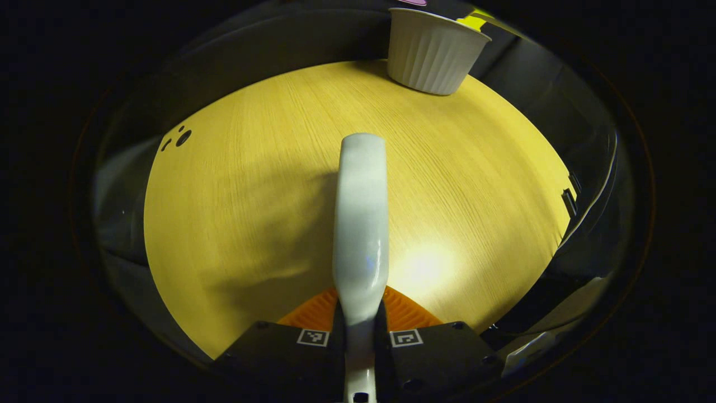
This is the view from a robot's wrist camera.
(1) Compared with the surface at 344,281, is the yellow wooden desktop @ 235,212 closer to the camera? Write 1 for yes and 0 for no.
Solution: 0
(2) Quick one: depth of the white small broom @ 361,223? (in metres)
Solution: I'd estimate 0.101 metres.
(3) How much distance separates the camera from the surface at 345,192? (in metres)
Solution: I'd estimate 0.108 metres.
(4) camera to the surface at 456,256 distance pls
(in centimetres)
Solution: I'd say 18.7 centimetres.
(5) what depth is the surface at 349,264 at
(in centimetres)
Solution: Its depth is about 9.5 centimetres.
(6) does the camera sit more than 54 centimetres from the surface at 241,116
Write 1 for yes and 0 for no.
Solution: 0
